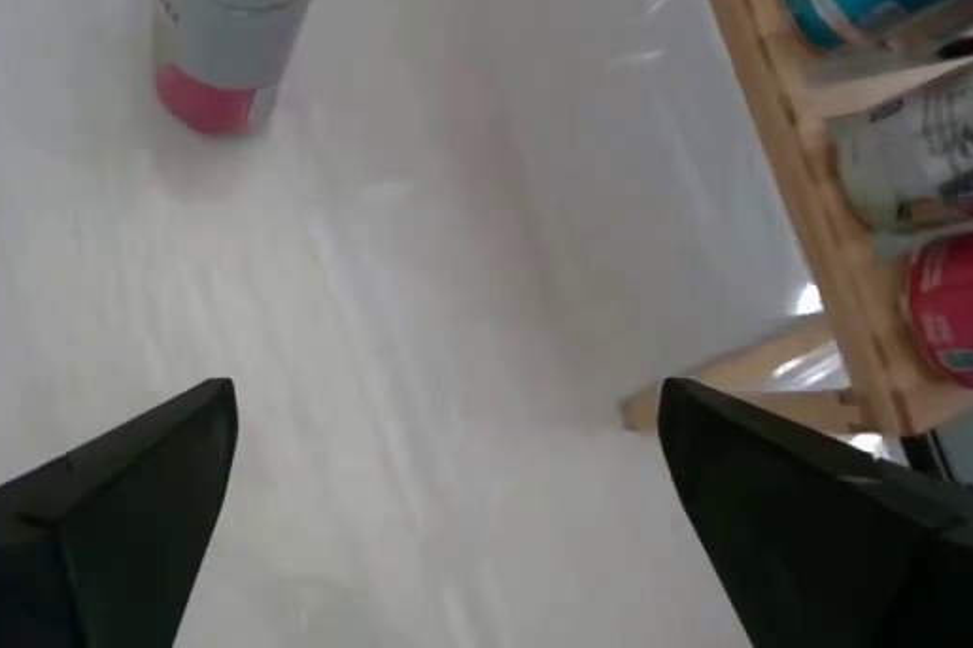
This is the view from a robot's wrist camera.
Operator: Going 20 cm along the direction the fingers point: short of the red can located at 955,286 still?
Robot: no
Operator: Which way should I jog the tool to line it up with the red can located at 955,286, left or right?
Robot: Confirmed: right.
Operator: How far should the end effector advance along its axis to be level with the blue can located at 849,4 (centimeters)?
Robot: Something like 18 cm.
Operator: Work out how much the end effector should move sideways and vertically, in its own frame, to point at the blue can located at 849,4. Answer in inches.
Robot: It's 7 in right and 3 in up.
